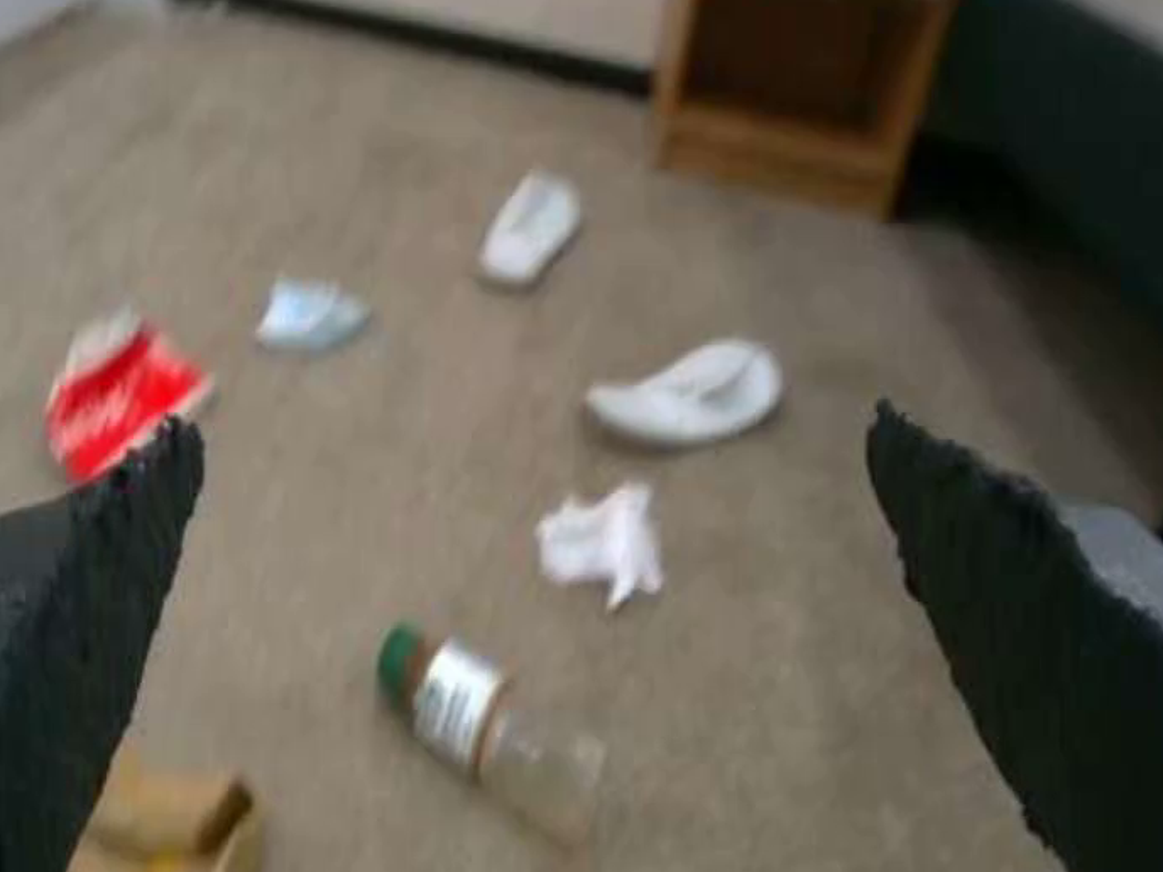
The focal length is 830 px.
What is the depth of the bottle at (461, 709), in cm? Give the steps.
Physical size ≈ 16.6 cm
Endpoints: (381, 650), (594, 807)
Size in the image = √((594 − 381)² + (807 − 650)²) = 265 px
Depth = focal length × physical size / size in the image = 830 × 16.6 / 265 = 52.0 cm
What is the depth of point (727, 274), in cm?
115.6
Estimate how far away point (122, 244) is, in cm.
100.0
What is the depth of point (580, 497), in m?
0.789
